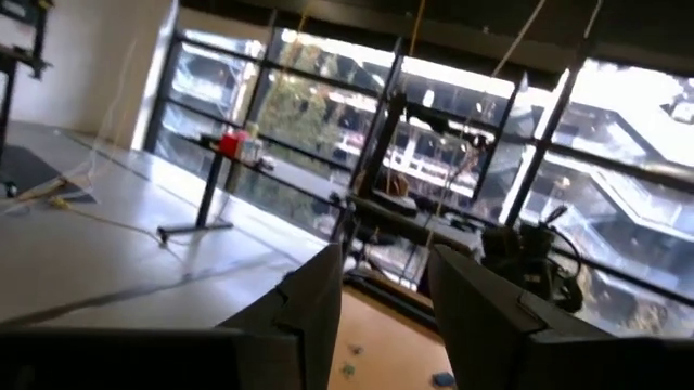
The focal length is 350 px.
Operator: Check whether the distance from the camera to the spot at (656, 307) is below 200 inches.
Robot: Yes
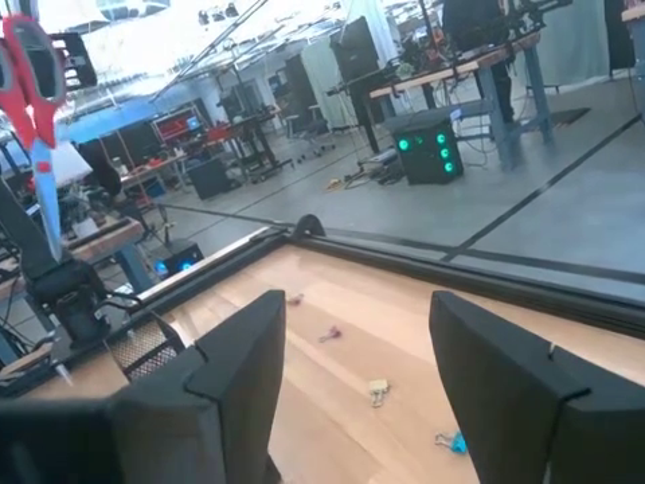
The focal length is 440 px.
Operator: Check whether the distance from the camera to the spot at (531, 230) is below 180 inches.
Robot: Yes
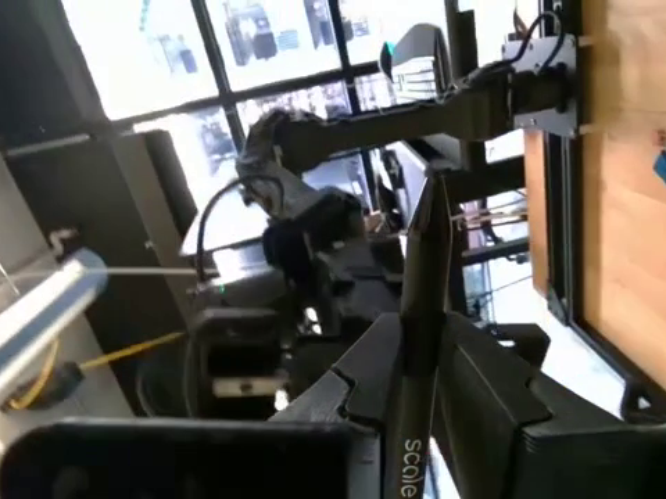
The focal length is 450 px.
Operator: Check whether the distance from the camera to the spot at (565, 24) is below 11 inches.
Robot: No
